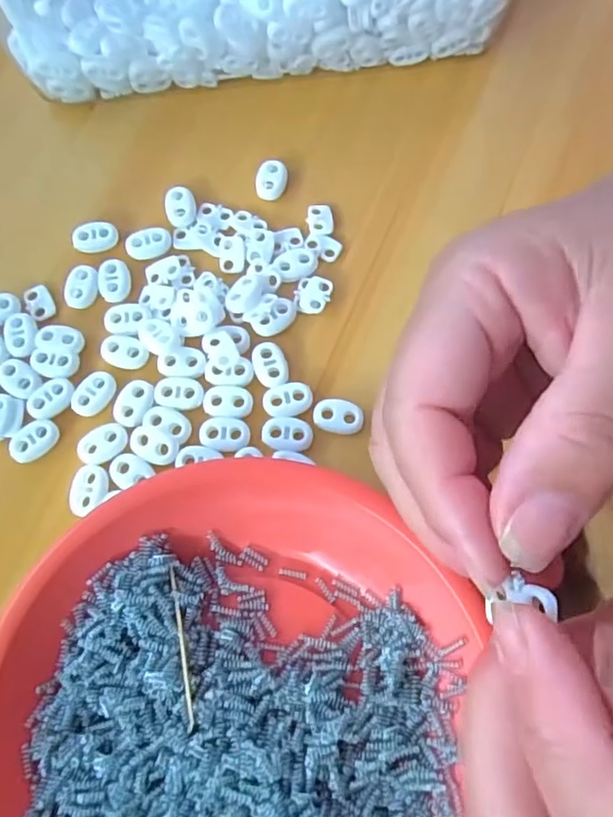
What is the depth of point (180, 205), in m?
0.29
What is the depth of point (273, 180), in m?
0.30
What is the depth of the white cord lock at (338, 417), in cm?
26.1
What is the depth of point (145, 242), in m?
0.29
